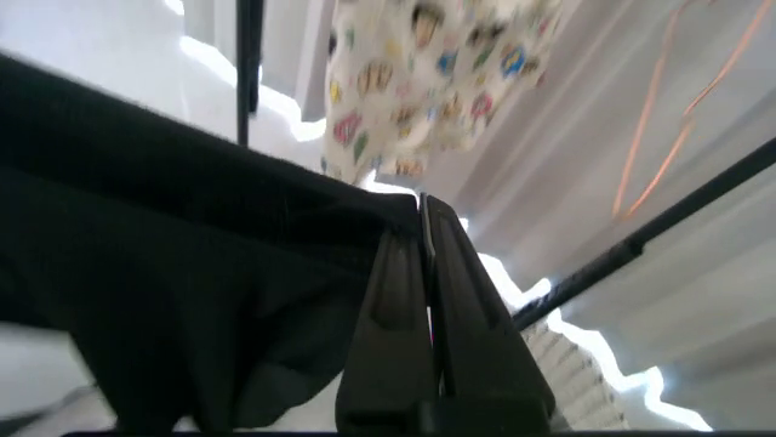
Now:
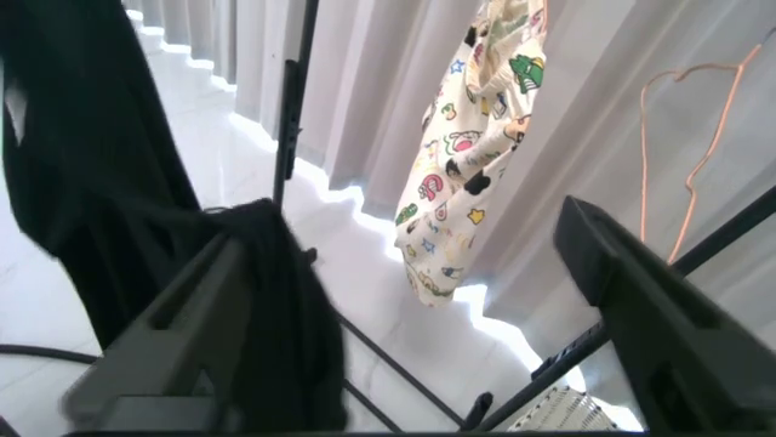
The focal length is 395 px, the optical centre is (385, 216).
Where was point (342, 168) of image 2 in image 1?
[314, 97]
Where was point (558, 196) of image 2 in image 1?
[547, 123]
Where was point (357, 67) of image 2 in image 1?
out of view
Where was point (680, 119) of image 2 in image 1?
[687, 40]
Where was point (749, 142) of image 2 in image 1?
[759, 66]
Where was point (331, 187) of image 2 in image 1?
[304, 119]
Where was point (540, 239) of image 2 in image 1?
[527, 171]
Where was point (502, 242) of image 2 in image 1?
[486, 176]
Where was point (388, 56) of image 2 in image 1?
out of view
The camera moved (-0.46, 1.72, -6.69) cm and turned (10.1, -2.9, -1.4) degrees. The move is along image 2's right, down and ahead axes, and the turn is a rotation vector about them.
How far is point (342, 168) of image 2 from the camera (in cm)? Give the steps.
In image 1: (314, 97)
Lens distortion: small
Without the rotation = (314, 97) rotated by (-10.1, 2.9, 1.4) degrees = (339, 169)
Disparity in x = 339 − 342 = -3 px, too small to triangulate
Depth ≈ 154.8 cm
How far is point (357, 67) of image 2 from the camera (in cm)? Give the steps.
In image 1: out of view, so can't triangulate
Depth ≈ 128.5 cm
